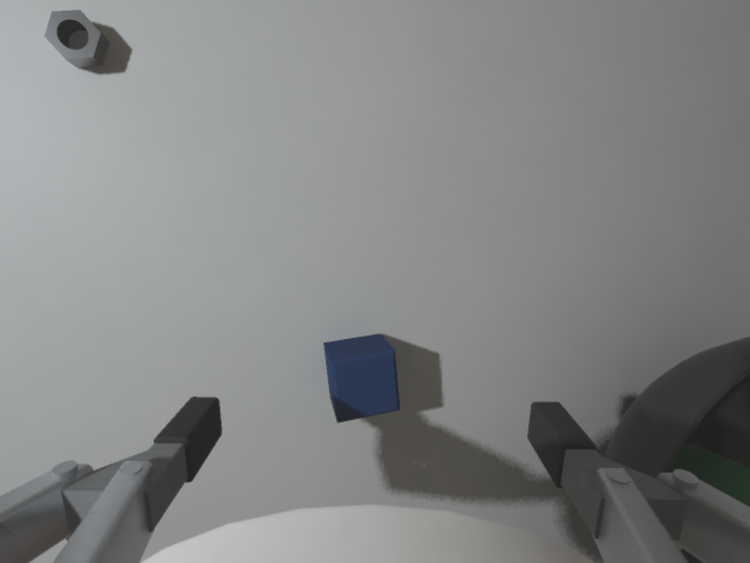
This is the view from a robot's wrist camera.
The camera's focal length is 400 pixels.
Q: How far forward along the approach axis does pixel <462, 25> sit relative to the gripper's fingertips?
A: 9.8 cm.
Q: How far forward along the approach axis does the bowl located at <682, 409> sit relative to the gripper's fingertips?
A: 4.8 cm.
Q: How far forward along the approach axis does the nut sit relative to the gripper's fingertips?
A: 5.4 cm.
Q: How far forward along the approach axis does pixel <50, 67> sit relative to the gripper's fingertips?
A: 5.5 cm.
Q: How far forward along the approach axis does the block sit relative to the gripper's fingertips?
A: 4.4 cm.
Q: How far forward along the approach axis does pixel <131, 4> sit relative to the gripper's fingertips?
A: 6.4 cm.
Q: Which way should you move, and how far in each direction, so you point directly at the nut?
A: 11.5 cm to the left, 12.8 cm up.
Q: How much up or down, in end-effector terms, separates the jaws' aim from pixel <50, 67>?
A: 11.5 cm up.
